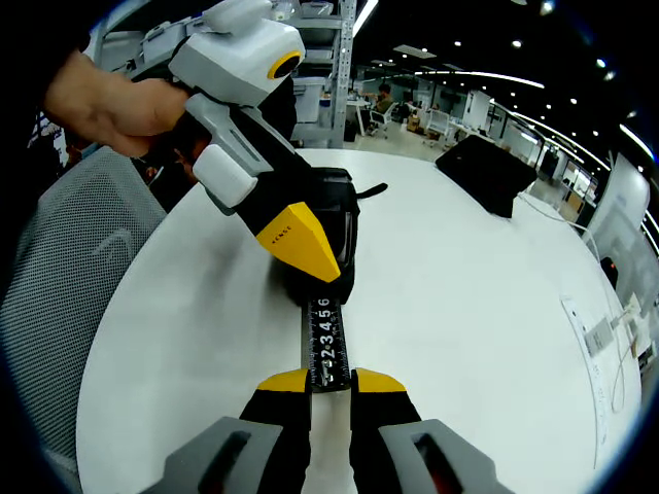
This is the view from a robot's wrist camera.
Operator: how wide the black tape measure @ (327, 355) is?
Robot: I'd put it at 2.0cm.
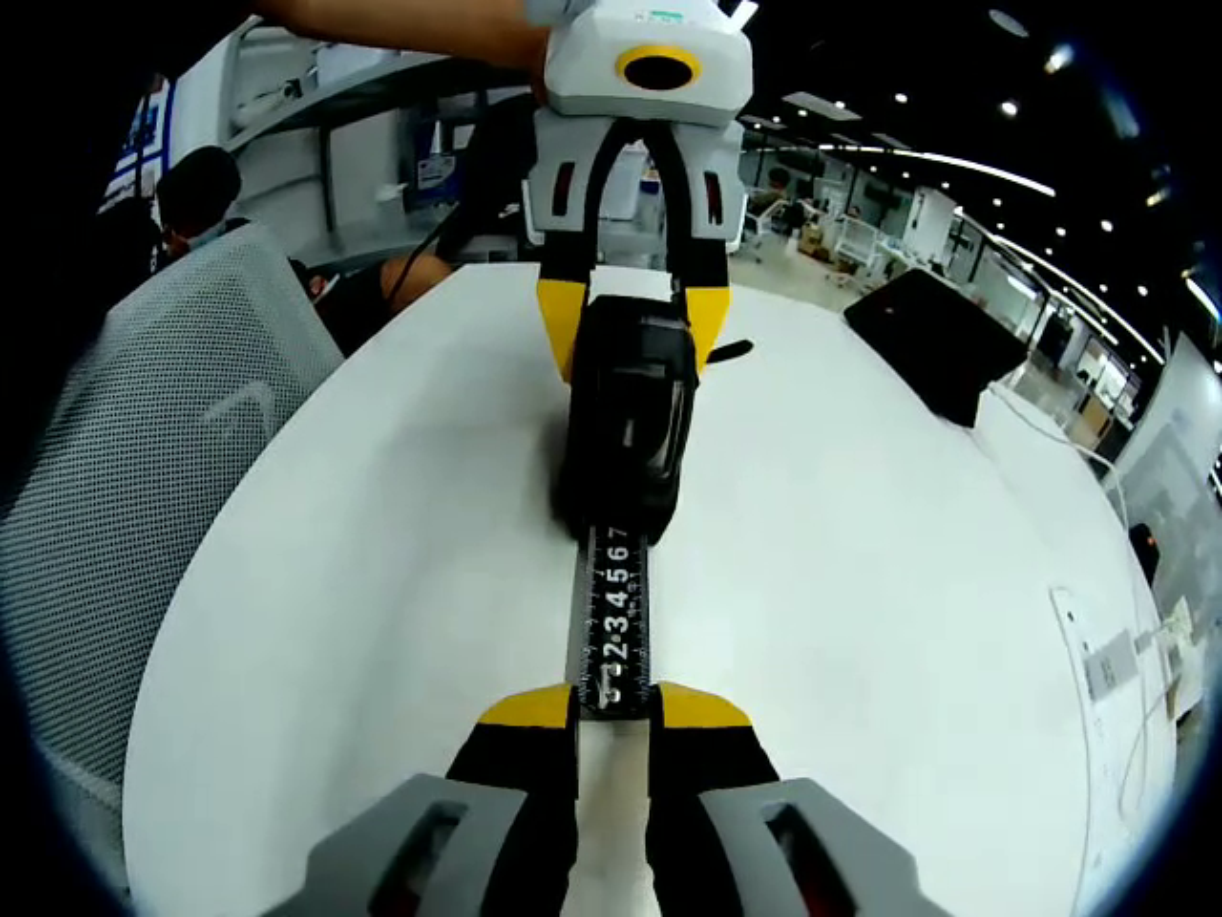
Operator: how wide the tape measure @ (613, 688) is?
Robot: I'd put it at 2.2cm.
